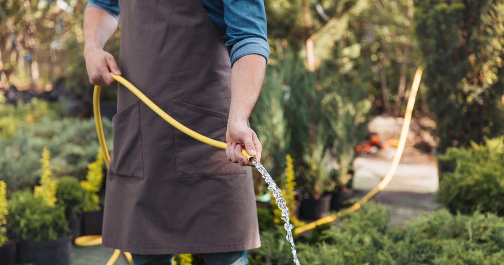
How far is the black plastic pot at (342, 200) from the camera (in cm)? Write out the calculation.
Endpoints: (331, 196), (352, 196)
Physical size ≈ 17.3 cm
Apparent size = 352 - 331 = 21 px
Focal length ≈ 470 px
Distance = focal length × physical size / apparent size = 470 × 17.3 / 21 = 387.2 cm
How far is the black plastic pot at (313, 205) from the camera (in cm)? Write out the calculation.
Endpoints: (299, 211), (330, 205)
Physical size ≈ 24.7 cm
Apparent size = √((330 - 299)² + (211 - 205)²) = 32 px
Distance = focal length × physical size / apparent size = 470 × 24.7 / 32 = 362.8 cm
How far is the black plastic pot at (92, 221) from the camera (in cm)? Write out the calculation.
Endpoints: (92, 211), (92, 235)
Physical size ≈ 15.8 cm
Apparent size = 235 - 211 = 24 px
Distance = focal length × physical size / apparent size = 470 × 15.8 / 24 = 309.4 cm
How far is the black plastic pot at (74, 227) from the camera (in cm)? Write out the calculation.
Endpoints: (69, 219), (73, 241)
Physical size ≈ 14.4 cm
Apparent size = √((73 - 69)² + (241 - 219)²) = 22 px
Distance = focal length × physical size / apparent size = 470 × 14.4 / 22 = 307.6 cm
